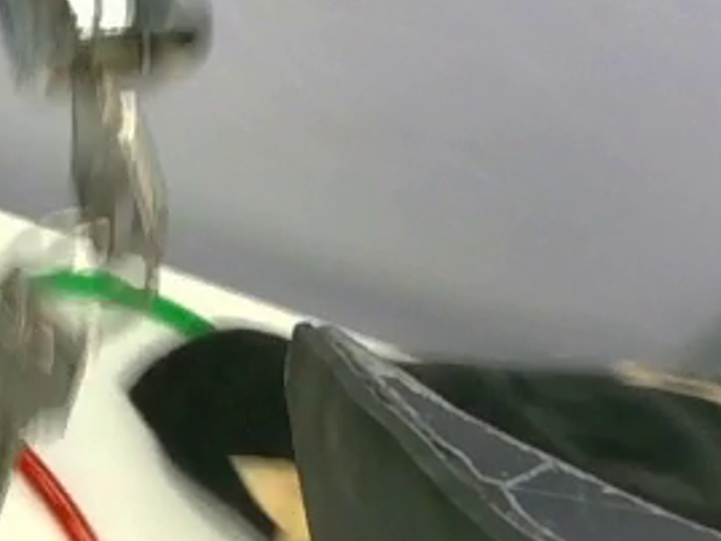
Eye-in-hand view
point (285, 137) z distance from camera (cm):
73.8
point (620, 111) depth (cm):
75.8
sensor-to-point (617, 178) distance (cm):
80.1
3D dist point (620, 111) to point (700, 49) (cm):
5.6
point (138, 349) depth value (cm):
69.4
